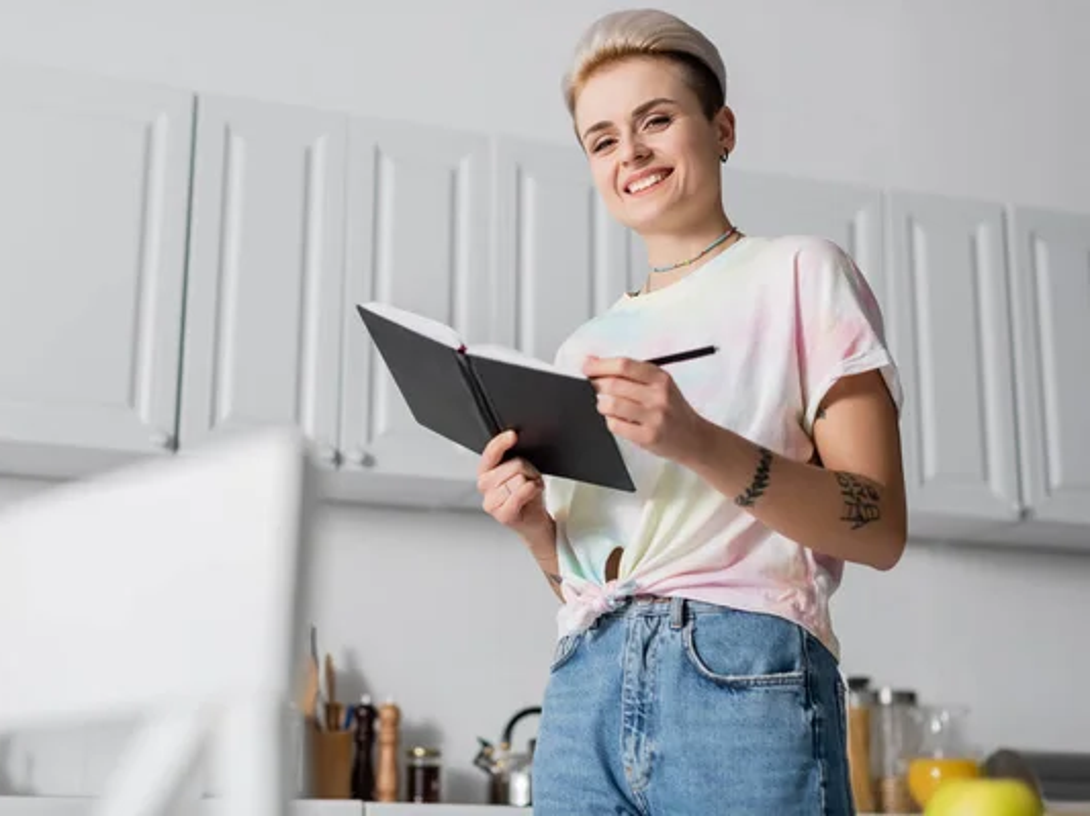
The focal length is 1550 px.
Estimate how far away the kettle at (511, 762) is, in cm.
325.2
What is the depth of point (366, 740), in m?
3.182
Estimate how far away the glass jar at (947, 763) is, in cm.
357.4
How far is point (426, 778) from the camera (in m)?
3.195
